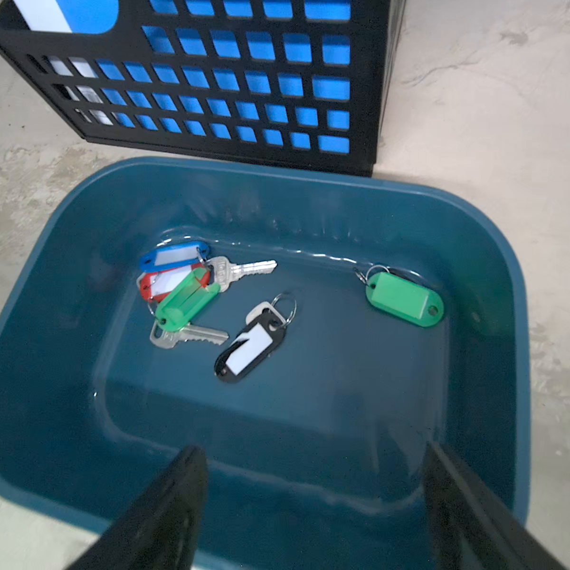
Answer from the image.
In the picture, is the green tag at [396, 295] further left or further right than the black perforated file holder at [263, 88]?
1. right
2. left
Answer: 1.
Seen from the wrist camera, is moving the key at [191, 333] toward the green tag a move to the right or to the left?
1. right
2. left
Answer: 1.
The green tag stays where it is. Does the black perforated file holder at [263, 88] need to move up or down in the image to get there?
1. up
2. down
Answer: 2.
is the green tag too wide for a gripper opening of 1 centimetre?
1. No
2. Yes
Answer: 2.
